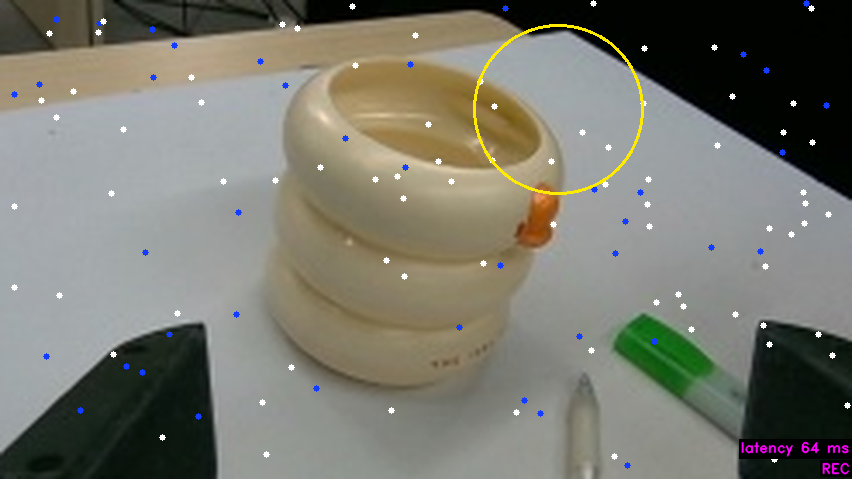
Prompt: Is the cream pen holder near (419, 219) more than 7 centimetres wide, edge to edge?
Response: yes

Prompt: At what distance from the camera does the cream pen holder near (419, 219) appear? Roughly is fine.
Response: The estimated depth of the cream pen holder near (419, 219) from the camera is 24 centimetres.

